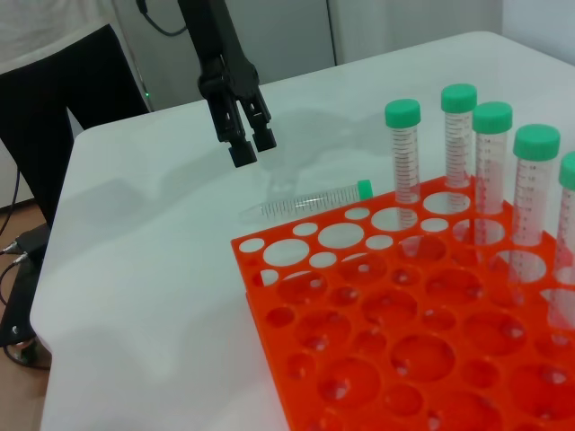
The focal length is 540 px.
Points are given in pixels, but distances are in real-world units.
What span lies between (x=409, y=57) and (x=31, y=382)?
55.75 inches

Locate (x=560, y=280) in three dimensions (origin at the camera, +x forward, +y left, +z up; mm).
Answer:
(290, -141, -33)

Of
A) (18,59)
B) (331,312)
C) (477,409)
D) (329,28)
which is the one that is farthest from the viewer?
(329,28)

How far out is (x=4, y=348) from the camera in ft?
5.622

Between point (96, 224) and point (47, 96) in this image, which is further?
point (47, 96)

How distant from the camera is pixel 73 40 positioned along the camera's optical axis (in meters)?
1.248

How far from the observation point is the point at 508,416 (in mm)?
239

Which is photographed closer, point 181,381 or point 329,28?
point 181,381

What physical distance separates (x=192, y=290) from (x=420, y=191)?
0.193 metres

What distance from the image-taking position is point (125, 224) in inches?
20.91

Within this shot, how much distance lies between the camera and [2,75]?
1.204 m

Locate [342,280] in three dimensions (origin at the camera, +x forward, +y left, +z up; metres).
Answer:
(0.328, -0.030, -0.038)

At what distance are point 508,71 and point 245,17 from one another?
122.3 centimetres

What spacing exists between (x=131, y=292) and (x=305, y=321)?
194 mm

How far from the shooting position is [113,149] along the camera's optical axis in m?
0.685

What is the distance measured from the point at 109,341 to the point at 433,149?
364mm

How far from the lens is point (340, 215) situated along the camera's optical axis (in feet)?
1.246

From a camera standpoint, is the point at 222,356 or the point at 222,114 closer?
the point at 222,356

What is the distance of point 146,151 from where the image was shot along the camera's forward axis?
26.20 inches

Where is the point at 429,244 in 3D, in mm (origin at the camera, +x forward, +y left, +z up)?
(345, -86, -17)

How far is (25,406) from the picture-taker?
1.530 metres

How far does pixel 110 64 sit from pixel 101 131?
0.671 m

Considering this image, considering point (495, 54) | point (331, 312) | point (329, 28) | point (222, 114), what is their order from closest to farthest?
point (331, 312) → point (222, 114) → point (495, 54) → point (329, 28)
